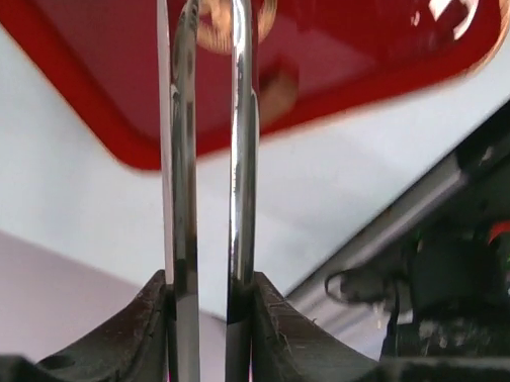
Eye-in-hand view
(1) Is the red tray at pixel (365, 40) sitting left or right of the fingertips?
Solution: right
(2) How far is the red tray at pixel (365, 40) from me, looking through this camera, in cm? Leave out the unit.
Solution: 23.1
